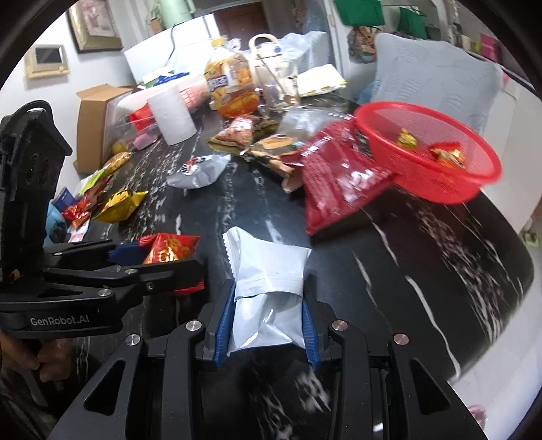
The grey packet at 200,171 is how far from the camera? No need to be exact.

23cm.

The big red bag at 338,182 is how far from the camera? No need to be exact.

15cm.

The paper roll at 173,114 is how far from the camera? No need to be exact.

35cm.

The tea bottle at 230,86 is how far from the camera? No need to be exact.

35cm.

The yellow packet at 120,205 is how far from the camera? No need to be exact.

23cm.

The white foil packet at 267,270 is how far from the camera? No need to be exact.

10cm.

